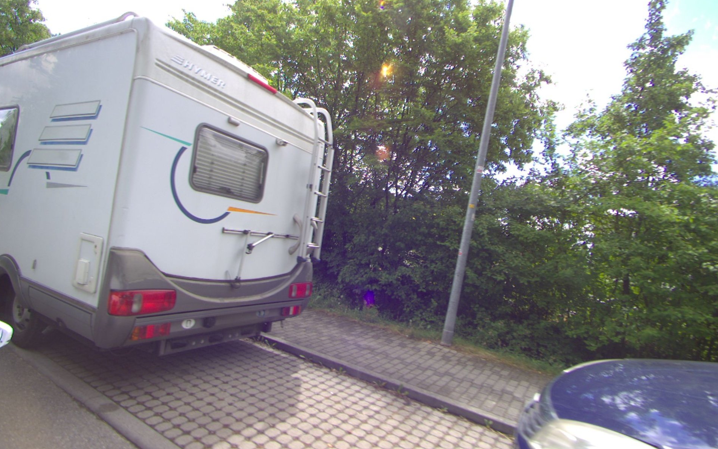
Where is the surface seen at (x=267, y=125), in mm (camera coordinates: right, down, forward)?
(-881, -912, 3615)

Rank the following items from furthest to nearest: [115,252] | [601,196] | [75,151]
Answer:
[601,196], [75,151], [115,252]

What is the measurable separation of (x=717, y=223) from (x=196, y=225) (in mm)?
6729

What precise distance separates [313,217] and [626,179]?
209 inches

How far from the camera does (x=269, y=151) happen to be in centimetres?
368

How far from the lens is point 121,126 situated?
2632 mm

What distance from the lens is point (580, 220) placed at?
6.86 meters

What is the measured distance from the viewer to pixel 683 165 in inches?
225

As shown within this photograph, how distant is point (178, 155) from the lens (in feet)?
9.35

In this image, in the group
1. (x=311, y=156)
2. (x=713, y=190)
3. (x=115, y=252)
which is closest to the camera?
(x=115, y=252)

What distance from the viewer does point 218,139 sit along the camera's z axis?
326cm

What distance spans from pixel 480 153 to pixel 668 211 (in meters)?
2.66

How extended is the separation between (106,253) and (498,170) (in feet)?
34.2

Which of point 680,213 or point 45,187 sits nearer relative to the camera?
point 45,187

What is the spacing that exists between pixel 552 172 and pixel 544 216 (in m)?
0.98

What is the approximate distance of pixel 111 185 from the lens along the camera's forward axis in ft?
8.57

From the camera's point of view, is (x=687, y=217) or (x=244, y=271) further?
(x=687, y=217)

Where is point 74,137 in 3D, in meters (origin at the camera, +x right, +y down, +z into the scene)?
(-2.24, -0.66, 2.95)

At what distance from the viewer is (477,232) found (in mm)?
6975

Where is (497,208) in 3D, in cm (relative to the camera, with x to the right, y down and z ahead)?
(279, -30, 750)

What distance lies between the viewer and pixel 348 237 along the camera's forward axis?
29.4 feet

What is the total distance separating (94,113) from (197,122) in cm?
73

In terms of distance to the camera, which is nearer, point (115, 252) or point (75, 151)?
point (115, 252)
